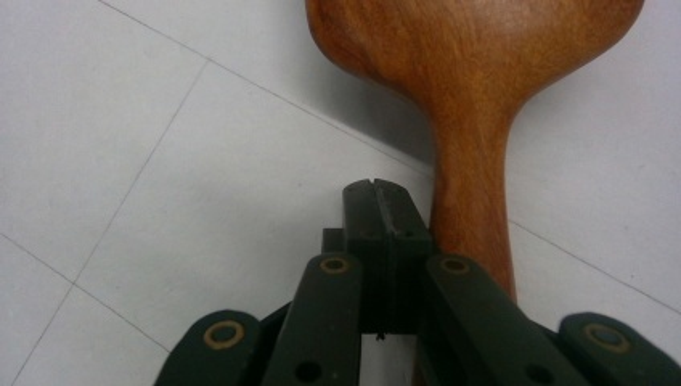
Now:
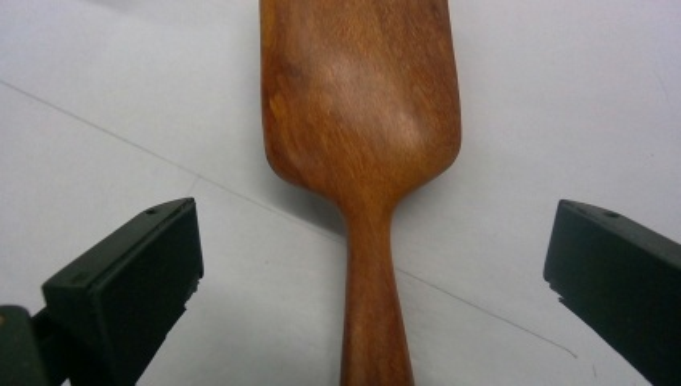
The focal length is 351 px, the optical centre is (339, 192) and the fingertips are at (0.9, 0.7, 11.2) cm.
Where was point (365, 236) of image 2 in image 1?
[469, 155]
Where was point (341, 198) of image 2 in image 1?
[433, 92]
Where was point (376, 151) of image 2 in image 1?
[502, 10]
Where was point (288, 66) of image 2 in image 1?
out of view
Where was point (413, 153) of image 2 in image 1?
[567, 13]
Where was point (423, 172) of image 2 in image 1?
[577, 50]
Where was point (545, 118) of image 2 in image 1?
out of view
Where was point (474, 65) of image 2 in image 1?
out of view
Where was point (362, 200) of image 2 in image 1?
[469, 95]
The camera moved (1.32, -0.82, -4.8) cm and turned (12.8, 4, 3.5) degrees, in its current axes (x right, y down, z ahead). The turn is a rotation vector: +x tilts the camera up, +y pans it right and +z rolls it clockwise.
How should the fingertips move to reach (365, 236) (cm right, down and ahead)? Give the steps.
Same point in image 1: (469, 155)
Lens distortion: small
With the camera's turn undone = (469, 155) rotated by (-12.8, -4, -3.5) degrees = (442, 227)
Disparity in x = 442 - 365 = 77 px
Pixels from centre = 442 - 339 = 103 px
Depth = (focal length * move right - pixels from centre * move ahead) / disparity = (351 * 1.32 - 103 * (-4.8)) / 77 = (463.32 - (-494.4)) / 77 = 957.72 / 77 = 12.4 cm
Right of the camera = (x - centre x) * depth / focal length = (365 - 339) * 12.4 / 351 = 0.9 cm
Down from the camera = (y - centre y) * depth / focal length = (236 - 192) * 12.4 / 351 = 1.6 cm
From the fingertips = (right, down, depth) - fingertips = (0.9, 1.6, 12.4) - (0.9, 0.7, 11.2) = (0.0, 0.9, 1.2) cm
Would the fingertips close on that exact spot? maybe
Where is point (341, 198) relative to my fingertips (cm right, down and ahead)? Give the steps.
Same point in image 1: (433, 92)
Lens distortion: small
With the camera's turn undone = (433, 92) rotated by (-12.8, -4, -3.5) degrees = (400, 169)
Disparity in x = 400 - 341 = 59 px
Pixels from centre = 400 - 339 = 61 px
Depth = (focal length * move right - pixels from centre * move ahead) / disparity = (351 * 1.32 - 61 * (-4.8)) / 59 = (463.32 - (-292.8)) / 59 = 756.12 / 59 = 12.8 cm
Right of the camera = (x - centre x) * depth / focal length = (341 - 339) * 12.8 / 351 = 0.1 cm
Down from the camera = (y - centre y) * depth / focal length = (198 - 192) * 12.8 / 351 = 0.2 cm
From the fingertips = (right, down, depth) - fingertips = (0.1, 0.2, 12.8) - (0.9, 0.7, 11.2) = (-0.8, -0.5, 1.6) cm
Would the fingertips close on that exact spot? no
